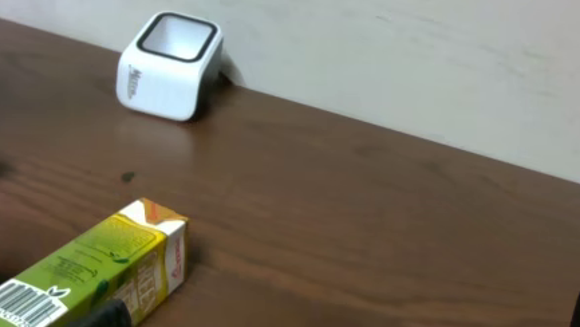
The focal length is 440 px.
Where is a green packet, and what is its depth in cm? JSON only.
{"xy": [123, 263], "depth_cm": 23.1}
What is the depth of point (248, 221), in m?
0.37
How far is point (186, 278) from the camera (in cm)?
30.6
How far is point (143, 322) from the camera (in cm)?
26.8
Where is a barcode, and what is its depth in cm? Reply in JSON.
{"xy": [19, 303], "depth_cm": 19.6}
